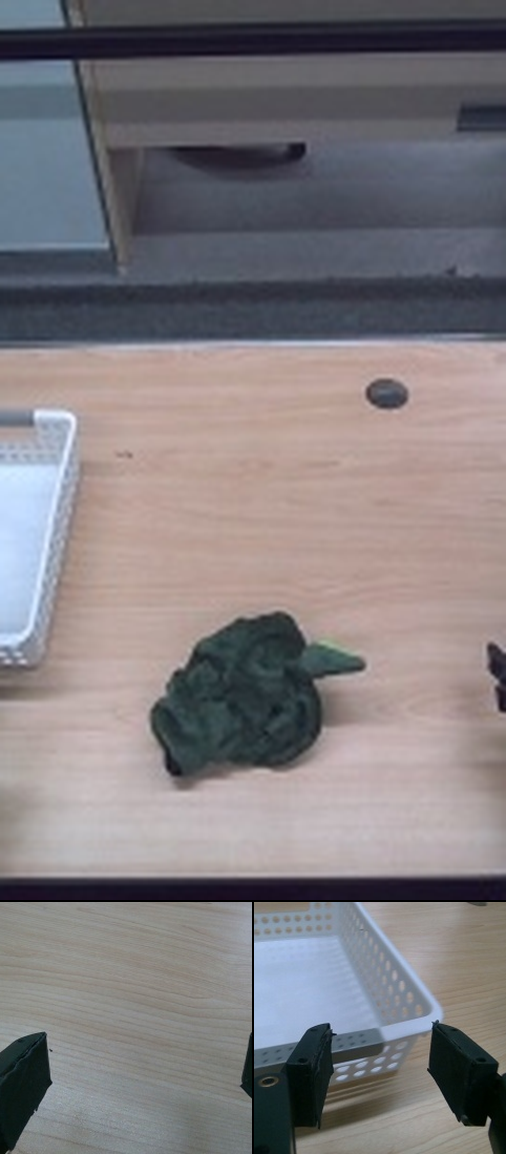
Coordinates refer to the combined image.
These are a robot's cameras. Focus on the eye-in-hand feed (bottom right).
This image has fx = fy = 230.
### Depth reading at the basket located at (277, 991)? Answer in a sentence.
The range from the camera to the basket located at (277, 991) is 0.243 metres.

### Compute the depth of the surface at (491, 949) in camera coordinates. Answer in a sentence.
The surface at (491, 949) appears at a camera distance of 0.377 metres.

### Report the depth value at the surface at (497, 1139). Answer in a sentence.
From where the picture was taken, the surface at (497, 1139) is about 0.071 metres away.

### Give the depth of the surface at (388, 987) relative to the camera. Answer in a sentence.
From the viewpoint of this photo, the surface at (388, 987) is 0.205 metres away.

### i need the depth for the surface at (257, 1069)
Answer in a sentence.
The surface at (257, 1069) lies at roughly 0.105 metres from the camera.

